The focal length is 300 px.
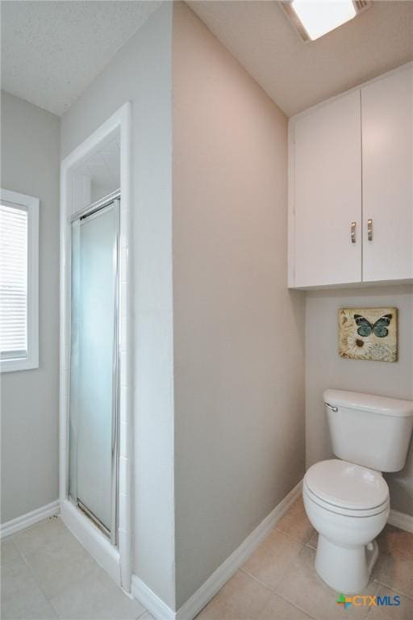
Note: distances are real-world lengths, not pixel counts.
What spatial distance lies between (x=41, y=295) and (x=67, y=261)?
292 mm

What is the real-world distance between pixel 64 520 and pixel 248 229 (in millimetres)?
2100

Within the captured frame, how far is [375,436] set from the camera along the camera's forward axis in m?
1.71

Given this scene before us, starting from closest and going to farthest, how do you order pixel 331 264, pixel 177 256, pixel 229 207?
pixel 177 256, pixel 229 207, pixel 331 264

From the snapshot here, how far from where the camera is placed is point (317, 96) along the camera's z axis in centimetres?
180

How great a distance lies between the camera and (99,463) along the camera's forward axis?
1.63 meters

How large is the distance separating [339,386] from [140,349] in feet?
4.81

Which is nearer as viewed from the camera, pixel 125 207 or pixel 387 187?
pixel 125 207

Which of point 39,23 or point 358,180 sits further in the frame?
point 358,180

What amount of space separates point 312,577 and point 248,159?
7.13 feet

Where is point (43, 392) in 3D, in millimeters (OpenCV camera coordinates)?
(-1053, 536, 1917)

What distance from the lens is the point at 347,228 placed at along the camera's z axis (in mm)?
1753

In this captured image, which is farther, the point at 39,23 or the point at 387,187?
the point at 387,187

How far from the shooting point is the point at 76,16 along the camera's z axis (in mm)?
1291

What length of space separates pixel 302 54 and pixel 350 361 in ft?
5.88

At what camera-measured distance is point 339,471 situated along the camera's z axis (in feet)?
5.28

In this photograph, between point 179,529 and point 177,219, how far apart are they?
1.26 m

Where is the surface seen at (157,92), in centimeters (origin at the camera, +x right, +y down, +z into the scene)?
(-21, -92, 125)

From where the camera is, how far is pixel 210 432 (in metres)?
1.37

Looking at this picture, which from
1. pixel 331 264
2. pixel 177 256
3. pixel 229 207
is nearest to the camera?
pixel 177 256

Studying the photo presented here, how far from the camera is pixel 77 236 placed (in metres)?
1.83

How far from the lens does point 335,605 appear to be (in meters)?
1.32

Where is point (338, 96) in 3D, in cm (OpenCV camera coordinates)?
(79, -128, 178)
